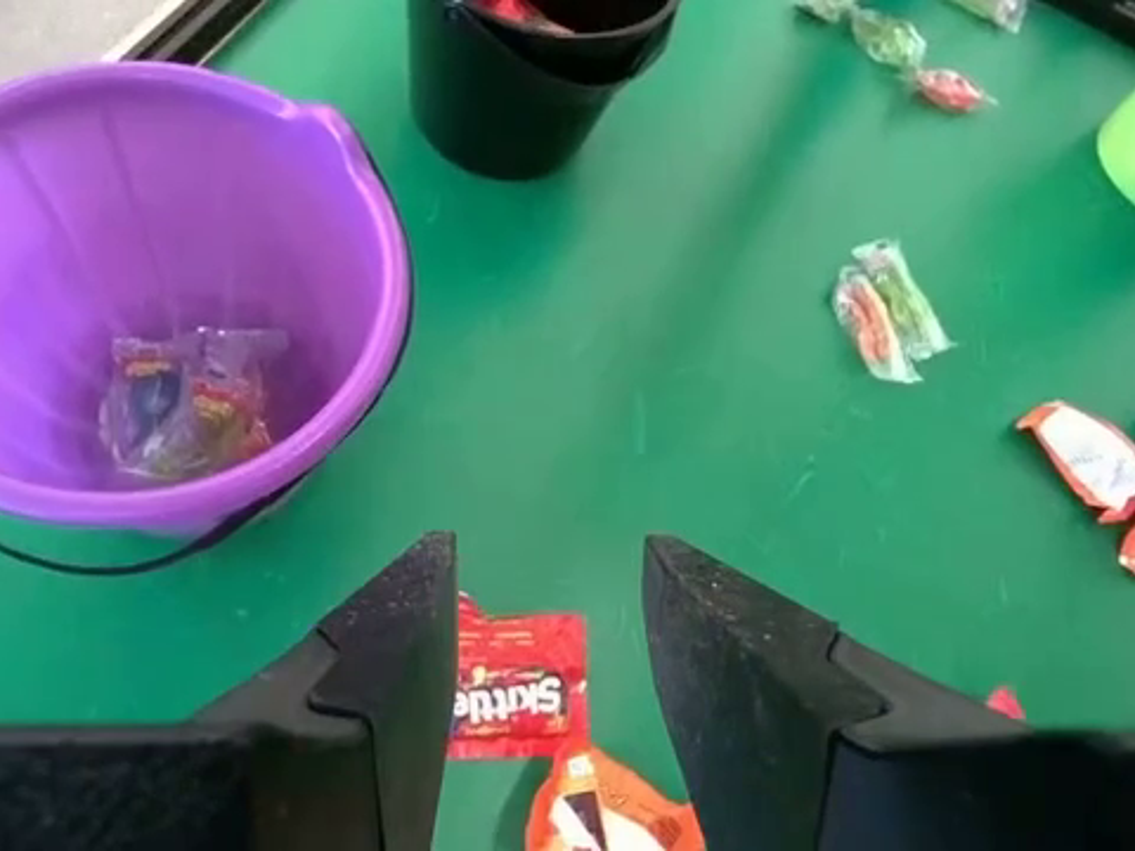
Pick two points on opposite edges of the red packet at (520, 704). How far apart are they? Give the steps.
True span ≈ 5.8 cm
Endpoints: (516, 758), (527, 619)
Apparent span = √((527 − 516)² + (758 − 619)²) = 139 px
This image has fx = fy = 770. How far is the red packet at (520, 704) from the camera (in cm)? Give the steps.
Distance = focal length × true span / apparent span = 770 × 5.8 / 139 = 32.1 cm
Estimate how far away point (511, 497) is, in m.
0.37
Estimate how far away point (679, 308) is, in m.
0.43
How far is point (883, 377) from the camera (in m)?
0.44
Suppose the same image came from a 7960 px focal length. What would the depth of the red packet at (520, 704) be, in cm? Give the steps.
Distance = focal length × true span / apparent span = 7960 × 5.8 / 139 = 332.1 cm
